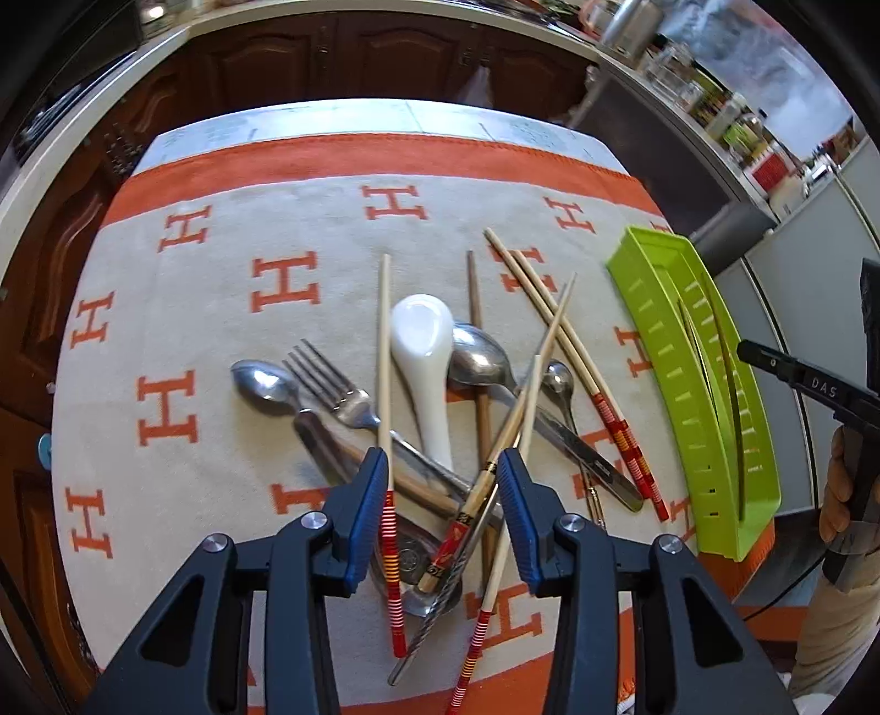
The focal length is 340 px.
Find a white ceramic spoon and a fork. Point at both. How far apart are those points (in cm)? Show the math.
White ceramic spoon: at (419, 319), depth ≈ 19.5 cm
Fork: at (350, 403), depth ≈ 18.3 cm
Difference across the image ≈ 6.1 cm
Depth difference = 19.5 − 18.3 = 1.2 cm
Distance = √(difference across the image² + depth difference²) = √(6.1² + 1.2²) = 6.2 cm
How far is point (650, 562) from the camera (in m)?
0.061
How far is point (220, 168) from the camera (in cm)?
22.6
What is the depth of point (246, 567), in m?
0.061
